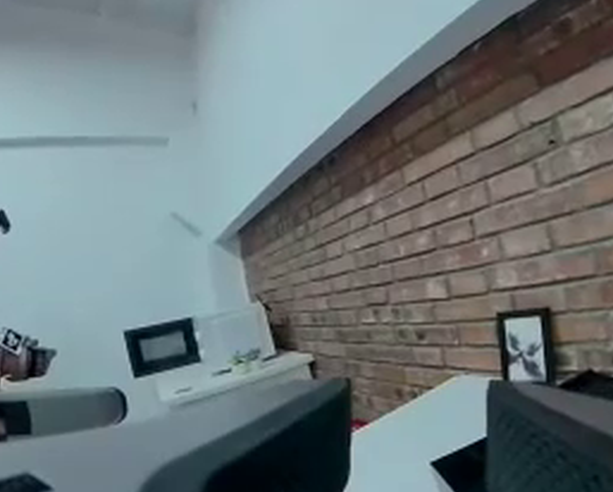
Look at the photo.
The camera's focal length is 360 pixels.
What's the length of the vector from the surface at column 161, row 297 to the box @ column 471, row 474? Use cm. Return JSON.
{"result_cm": 206.5}
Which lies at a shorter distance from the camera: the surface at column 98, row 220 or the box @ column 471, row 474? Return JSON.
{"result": "box @ column 471, row 474"}
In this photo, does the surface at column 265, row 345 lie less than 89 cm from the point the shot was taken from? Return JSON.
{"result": false}
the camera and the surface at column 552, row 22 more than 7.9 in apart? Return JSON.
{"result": true}
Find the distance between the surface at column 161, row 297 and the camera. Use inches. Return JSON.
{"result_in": 84.9}
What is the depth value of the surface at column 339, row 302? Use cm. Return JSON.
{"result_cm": 124.8}
